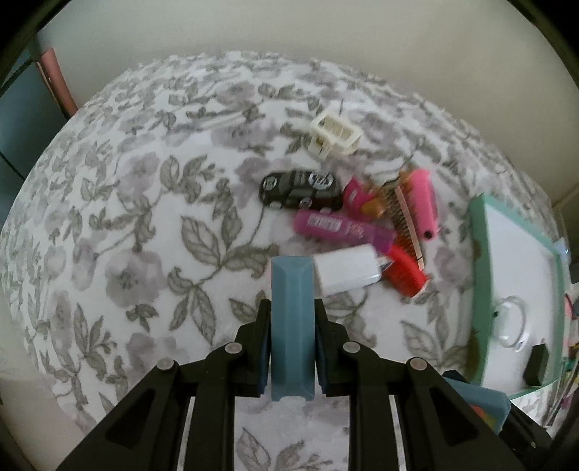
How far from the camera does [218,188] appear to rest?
20.0cm

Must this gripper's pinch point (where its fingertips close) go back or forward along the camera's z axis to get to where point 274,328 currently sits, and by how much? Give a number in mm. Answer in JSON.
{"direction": "back", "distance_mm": 36}

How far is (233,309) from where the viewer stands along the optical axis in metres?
0.16

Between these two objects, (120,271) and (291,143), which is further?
(291,143)

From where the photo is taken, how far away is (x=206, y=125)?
23.6cm

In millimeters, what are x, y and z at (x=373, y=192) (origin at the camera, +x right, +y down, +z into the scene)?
(67, -44, 163)

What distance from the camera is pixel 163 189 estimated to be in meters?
0.20

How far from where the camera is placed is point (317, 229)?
0.573 feet

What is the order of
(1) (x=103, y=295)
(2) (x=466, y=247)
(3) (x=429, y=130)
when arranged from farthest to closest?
(3) (x=429, y=130) > (2) (x=466, y=247) > (1) (x=103, y=295)

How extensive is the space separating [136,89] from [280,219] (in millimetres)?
462

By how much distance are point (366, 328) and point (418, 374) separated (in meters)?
0.10

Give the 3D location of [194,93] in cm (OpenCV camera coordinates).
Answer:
(-15.2, -25.1, 27.1)

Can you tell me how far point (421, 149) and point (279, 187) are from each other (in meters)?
0.20

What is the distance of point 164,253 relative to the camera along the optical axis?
6.92 inches

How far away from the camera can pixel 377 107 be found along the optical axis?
26.4 cm

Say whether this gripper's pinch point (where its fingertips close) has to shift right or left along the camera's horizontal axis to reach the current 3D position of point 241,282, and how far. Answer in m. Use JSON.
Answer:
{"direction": "left", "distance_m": 0.037}

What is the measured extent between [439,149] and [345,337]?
11.42 inches

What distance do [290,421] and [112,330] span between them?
0.17 meters

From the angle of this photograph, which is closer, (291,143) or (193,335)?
(193,335)

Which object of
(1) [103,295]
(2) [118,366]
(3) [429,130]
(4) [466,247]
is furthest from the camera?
(3) [429,130]

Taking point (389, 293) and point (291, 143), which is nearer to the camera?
point (389, 293)

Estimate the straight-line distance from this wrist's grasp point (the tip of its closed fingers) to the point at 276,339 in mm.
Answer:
39

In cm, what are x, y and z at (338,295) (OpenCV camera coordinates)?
(3.9, 3.7, 16.9)

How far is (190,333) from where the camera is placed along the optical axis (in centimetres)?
15.3

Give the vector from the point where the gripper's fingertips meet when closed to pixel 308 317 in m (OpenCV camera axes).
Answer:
(0.009, -0.004, -0.035)

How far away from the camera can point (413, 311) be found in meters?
0.17

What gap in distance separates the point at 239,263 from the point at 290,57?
424 mm
